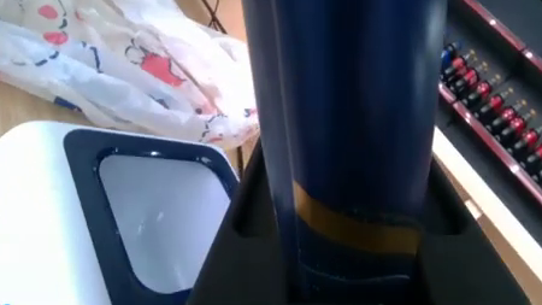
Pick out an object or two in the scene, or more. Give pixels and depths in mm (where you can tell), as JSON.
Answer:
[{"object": "blue tube", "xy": [343, 72]}, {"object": "scanner", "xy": [104, 230], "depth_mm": 142}, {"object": "shopping bag", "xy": [81, 48], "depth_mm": 250}]

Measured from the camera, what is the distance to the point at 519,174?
1661mm

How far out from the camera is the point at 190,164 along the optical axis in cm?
20.0

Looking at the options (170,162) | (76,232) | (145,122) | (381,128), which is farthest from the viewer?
(145,122)

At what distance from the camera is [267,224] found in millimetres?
83

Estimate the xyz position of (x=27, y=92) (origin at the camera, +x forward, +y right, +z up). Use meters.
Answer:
(0.244, -0.144, 0.036)

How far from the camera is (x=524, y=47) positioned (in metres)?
1.722

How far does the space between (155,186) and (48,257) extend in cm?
5.6

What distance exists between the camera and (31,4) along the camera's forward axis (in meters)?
0.296

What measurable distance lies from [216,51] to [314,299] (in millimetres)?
375

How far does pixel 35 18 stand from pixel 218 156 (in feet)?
0.612

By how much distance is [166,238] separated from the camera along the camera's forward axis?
16.0 cm

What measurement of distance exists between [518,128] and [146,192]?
196.0 centimetres

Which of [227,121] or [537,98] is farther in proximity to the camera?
[537,98]

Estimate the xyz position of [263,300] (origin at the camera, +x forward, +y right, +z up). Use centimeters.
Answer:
(6.7, -0.1, -2.5)

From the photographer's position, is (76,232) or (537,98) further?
(537,98)

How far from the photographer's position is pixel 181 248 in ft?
0.527

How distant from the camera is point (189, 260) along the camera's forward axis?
15.9cm
